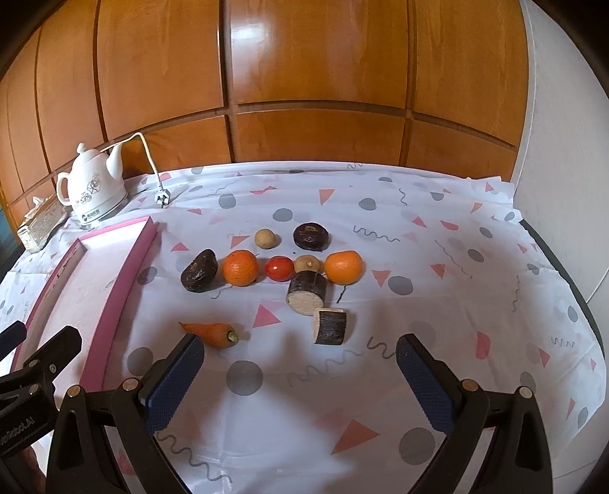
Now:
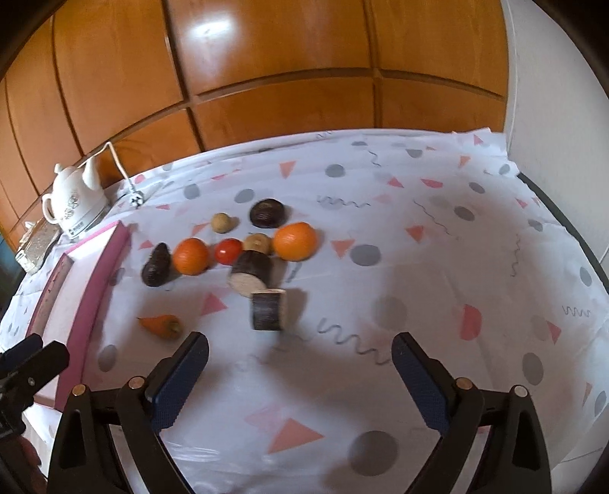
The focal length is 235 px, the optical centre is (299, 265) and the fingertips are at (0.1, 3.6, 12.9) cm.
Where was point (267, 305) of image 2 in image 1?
[333, 323]
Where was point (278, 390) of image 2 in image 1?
[339, 397]
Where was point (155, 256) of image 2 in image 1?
[202, 262]
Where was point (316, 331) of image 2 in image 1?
[366, 347]
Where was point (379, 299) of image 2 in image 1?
[414, 323]
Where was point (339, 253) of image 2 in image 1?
[379, 281]
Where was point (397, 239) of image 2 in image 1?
[425, 274]
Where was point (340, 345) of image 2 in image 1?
[387, 360]
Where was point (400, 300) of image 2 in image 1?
[430, 325]
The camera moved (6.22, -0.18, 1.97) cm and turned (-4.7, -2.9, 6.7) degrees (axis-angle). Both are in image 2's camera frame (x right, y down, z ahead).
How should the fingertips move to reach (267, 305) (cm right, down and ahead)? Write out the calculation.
Same point in image 1: (333, 323)
Lens distortion: small
With the camera's turn undone = (333, 323) rotated by (4.7, 2.9, -6.7) degrees = (350, 298)
Parallax in x = 350 - 267 = 83 px
Pixels from centre = 350 - 299 = 51 px
Depth = (focal length · move right - pixels from centre · move ahead) / parallax = (235 · 6.22 - 51 · 1.97) / 83 = (1461.7 - 100.47) / 83 = 1361.23 / 83 = 16.4 cm
Right of the camera = (x - centre x) · depth / focal length = (267 - 299) · 16.4 / 235 = -2.2 cm
Down from the camera = (y - centre y) · depth / focal length = (305 - 265) · 16.4 / 235 = 2.8 cm
From the fingertips = (right, down, depth) - fingertips = (-2.2, 2.8, 16.4) - (0.1, 3.6, 12.9) = (-2.3, -0.8, 3.5) cm
Between the fingers? no
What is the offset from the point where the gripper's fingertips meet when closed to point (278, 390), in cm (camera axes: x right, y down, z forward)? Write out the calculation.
Same point in image 1: (339, 397)
Lens distortion: too large to triangulate
Depth by eye ≈ 14.0 cm
Right of the camera ≈ -1.4 cm
Down from the camera ≈ 8.4 cm
From the fingertips = (right, down, depth) - fingertips = (-1.4, 8.4, 14.0) - (0.1, 3.6, 12.9) = (-1.5, 4.8, 1.1) cm
Between the fingers? no
